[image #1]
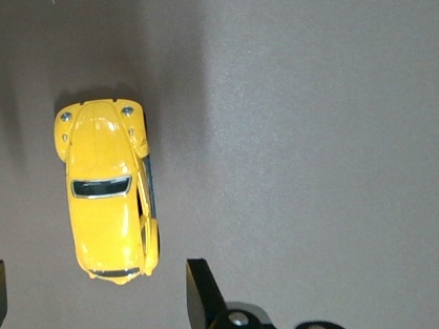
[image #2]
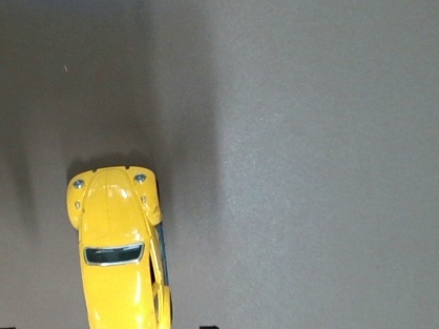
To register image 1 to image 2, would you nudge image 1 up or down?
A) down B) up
A) down
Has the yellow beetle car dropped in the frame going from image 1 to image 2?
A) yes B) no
A) yes
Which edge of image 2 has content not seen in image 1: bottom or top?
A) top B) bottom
A) top
